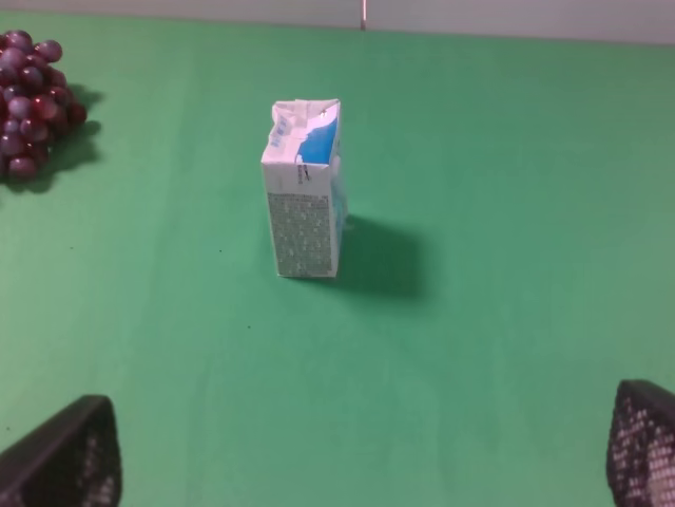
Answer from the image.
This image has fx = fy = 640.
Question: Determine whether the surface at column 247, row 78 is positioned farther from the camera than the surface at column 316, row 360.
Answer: yes

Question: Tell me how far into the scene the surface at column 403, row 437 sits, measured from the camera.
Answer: 37.5 centimeters

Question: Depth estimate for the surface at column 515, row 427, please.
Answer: 37.8 centimeters

